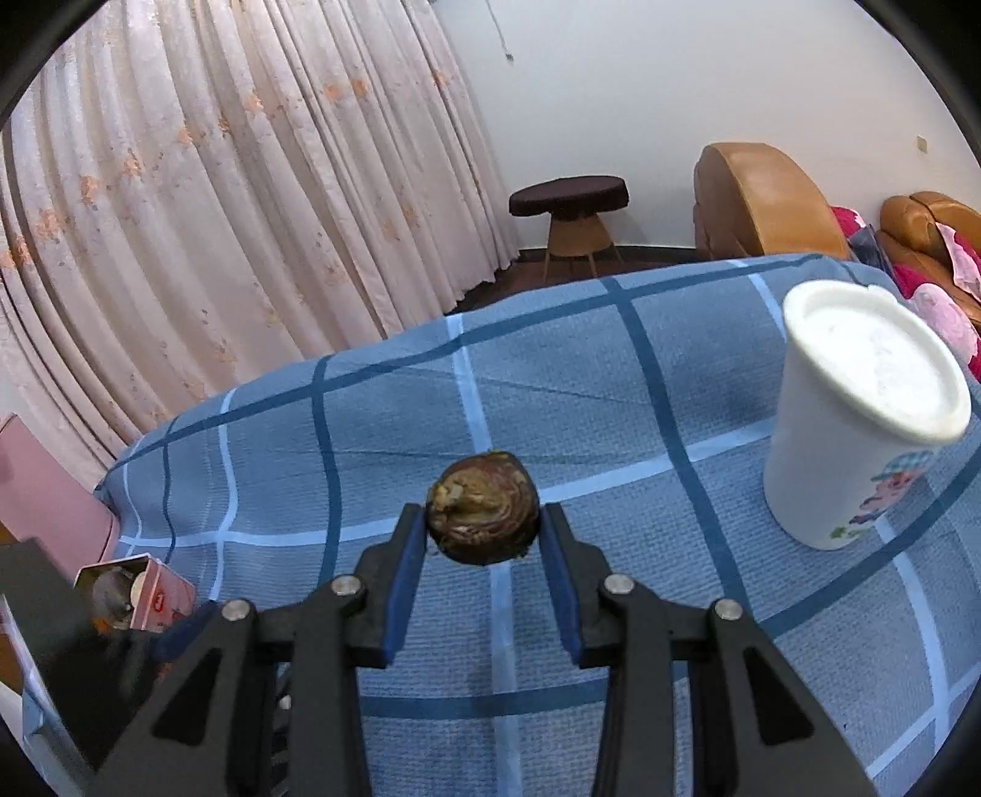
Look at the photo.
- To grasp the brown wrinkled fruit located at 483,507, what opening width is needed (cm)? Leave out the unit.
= 3.5
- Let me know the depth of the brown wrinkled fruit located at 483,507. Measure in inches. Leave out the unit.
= 4.4
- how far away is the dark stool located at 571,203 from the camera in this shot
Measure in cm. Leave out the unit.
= 152.8
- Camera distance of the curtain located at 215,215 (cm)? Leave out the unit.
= 80.0
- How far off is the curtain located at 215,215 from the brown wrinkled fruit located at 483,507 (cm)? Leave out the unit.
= 123.7
